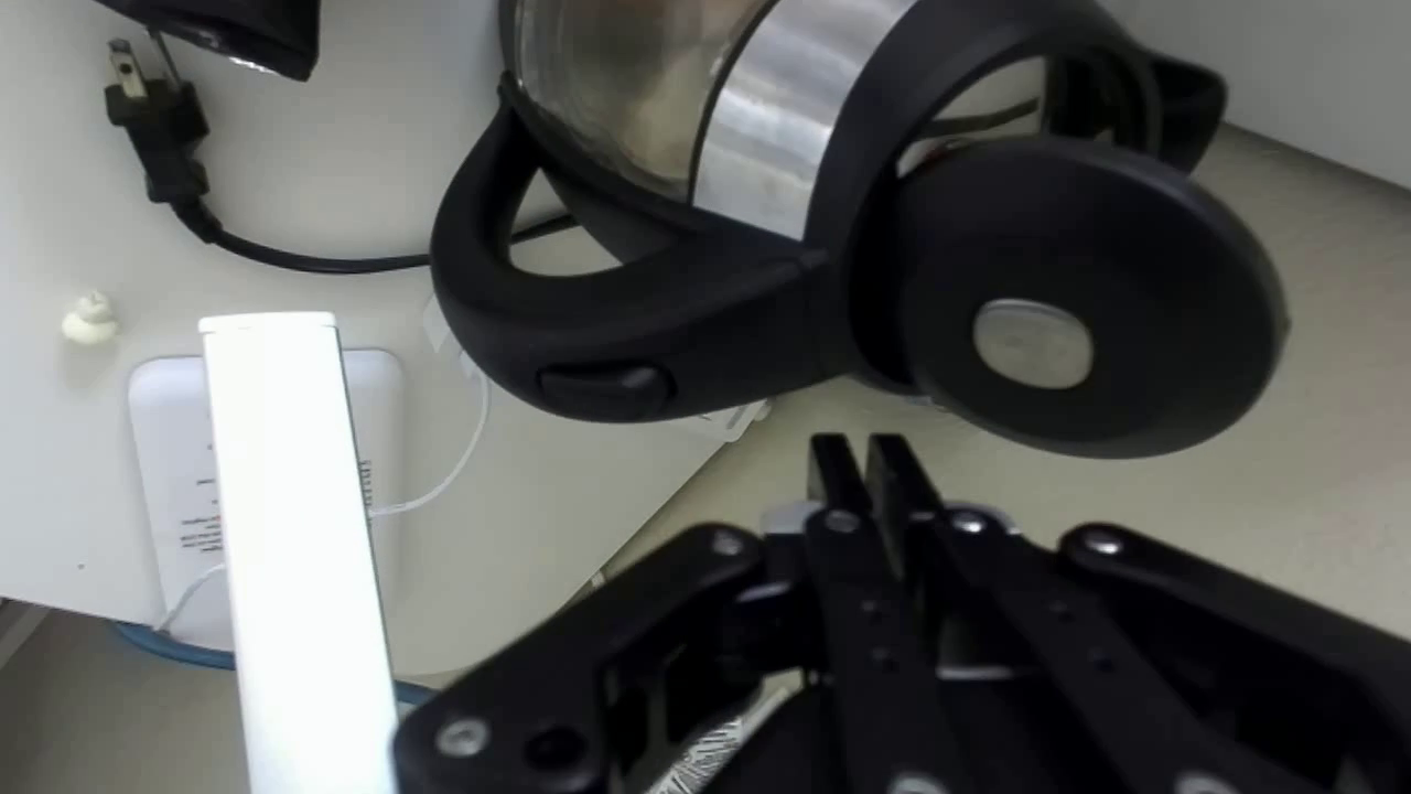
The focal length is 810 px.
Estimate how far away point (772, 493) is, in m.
0.528
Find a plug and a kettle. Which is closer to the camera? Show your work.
Plug: at (154, 106), depth: about 27.5 cm
Kettle: at (874, 178), depth: about 18.5 cm
Compare the depths: 18.5 < 27.5
Closer to the camera: kettle
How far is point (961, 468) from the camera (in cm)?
46.0
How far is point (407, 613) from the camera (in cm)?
50.1
